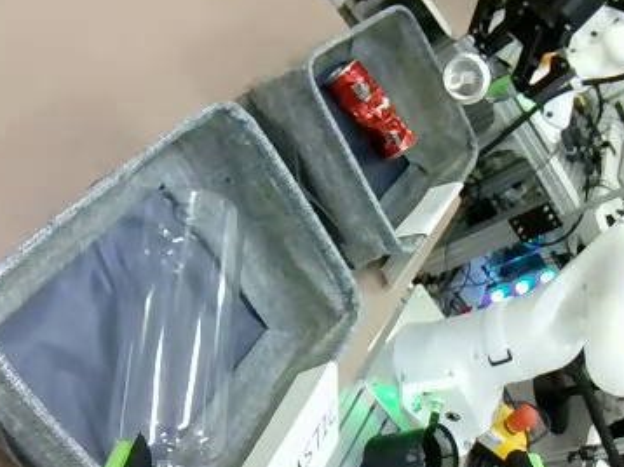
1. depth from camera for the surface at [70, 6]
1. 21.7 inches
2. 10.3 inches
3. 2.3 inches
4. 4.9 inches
1. 21.7 inches
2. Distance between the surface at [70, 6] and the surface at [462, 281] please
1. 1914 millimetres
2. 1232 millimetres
1. 1914 millimetres
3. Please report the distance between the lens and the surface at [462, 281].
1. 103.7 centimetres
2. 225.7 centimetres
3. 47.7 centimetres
2. 225.7 centimetres
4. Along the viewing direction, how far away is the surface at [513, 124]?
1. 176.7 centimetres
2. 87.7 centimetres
1. 176.7 centimetres
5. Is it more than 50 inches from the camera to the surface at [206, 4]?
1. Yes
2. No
2. No
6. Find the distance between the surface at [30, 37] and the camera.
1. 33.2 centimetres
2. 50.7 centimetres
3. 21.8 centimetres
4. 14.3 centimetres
2. 50.7 centimetres
